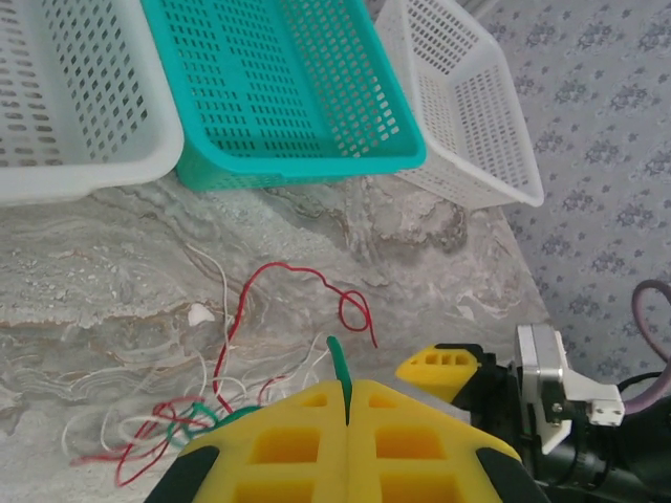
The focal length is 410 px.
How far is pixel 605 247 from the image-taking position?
2.252ft

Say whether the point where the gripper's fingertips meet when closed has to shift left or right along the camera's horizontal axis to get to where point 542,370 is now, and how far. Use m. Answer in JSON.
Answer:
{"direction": "right", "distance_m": 0.122}

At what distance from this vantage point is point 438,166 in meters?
0.499

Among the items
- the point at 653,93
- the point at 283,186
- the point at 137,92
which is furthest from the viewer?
the point at 653,93

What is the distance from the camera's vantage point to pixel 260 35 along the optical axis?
19.48 inches

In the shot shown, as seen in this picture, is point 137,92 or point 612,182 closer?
point 137,92

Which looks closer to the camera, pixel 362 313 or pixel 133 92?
pixel 133 92

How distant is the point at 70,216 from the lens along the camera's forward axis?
0.299 metres

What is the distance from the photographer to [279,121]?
0.462 meters

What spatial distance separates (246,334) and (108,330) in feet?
0.348

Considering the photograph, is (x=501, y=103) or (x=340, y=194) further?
(x=501, y=103)

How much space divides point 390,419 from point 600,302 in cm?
77.1

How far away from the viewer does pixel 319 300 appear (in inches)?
16.19

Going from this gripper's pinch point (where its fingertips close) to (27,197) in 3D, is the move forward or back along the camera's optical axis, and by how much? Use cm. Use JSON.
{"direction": "forward", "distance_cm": 10.4}

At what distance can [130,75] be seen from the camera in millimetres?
271

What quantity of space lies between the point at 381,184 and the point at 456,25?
1.151ft

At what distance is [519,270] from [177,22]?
60.3 centimetres

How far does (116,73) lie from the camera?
0.280 m

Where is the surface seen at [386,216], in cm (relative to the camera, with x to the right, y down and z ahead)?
(5.8, -4.5, 52.4)

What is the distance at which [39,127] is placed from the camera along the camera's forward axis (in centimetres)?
30.1

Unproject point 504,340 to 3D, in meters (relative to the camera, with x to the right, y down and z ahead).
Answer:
(0.236, 0.127, 0.590)

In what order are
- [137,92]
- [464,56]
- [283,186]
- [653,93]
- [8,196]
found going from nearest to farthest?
[8,196] → [137,92] → [283,186] → [653,93] → [464,56]

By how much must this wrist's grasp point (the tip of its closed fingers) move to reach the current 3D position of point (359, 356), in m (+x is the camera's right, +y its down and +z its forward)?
(0.017, 0.071, 0.323)

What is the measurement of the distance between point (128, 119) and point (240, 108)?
17.6 centimetres

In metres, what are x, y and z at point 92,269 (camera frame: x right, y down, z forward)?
(-0.180, 0.013, 0.296)

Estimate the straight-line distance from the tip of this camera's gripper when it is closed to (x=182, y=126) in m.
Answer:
0.230

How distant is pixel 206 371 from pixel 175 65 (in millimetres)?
223
